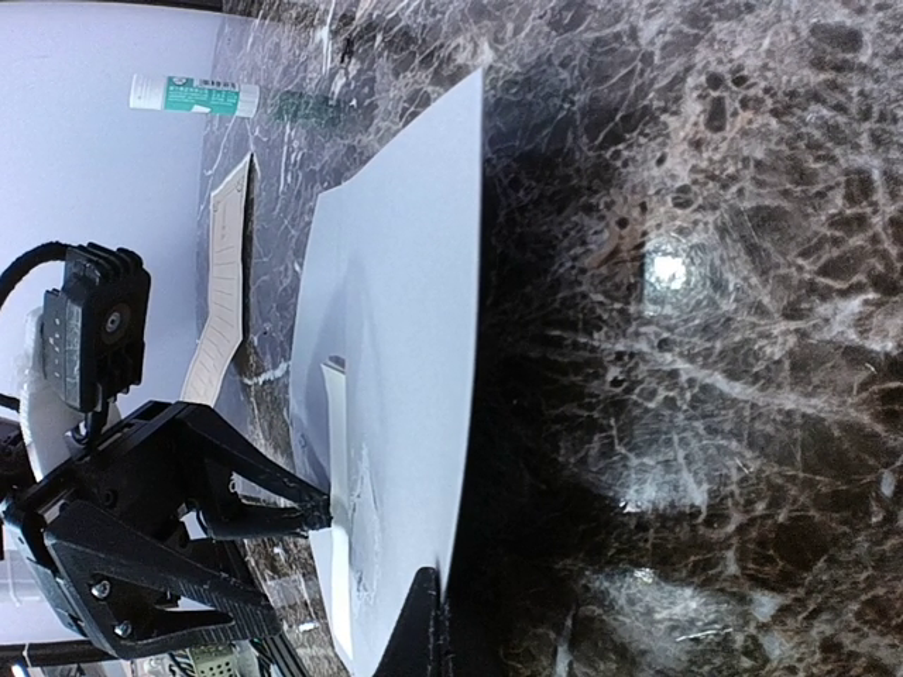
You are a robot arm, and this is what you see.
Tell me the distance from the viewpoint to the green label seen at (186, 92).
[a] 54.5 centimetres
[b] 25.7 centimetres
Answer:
b
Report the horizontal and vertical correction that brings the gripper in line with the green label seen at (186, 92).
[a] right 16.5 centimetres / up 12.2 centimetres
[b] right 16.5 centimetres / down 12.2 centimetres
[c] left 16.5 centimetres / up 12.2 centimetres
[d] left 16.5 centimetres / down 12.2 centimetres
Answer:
c
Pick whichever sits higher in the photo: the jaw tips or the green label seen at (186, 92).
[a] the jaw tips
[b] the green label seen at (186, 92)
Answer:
b
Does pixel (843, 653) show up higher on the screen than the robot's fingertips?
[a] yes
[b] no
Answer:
b
